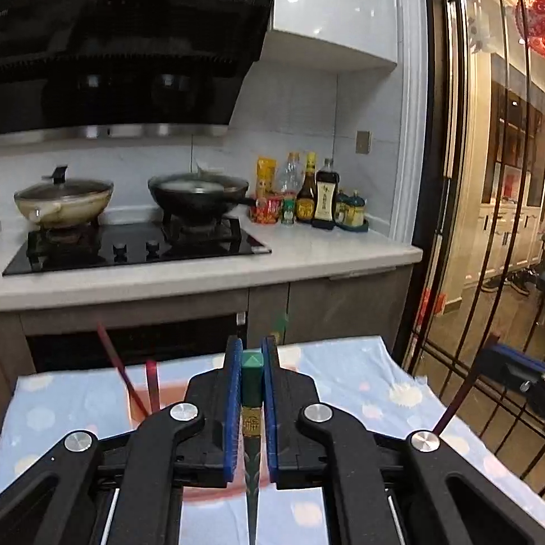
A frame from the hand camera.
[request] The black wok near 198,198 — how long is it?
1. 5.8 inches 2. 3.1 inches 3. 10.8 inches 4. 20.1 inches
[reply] 3. 10.8 inches
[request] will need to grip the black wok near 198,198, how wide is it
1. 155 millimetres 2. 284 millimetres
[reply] 1. 155 millimetres
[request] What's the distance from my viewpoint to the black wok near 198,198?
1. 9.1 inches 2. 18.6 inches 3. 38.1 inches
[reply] 3. 38.1 inches
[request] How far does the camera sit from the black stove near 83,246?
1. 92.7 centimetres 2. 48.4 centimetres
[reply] 1. 92.7 centimetres
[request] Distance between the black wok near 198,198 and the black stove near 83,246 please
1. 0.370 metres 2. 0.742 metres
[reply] 1. 0.370 metres
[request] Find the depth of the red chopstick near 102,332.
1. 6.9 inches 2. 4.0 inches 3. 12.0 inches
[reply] 3. 12.0 inches
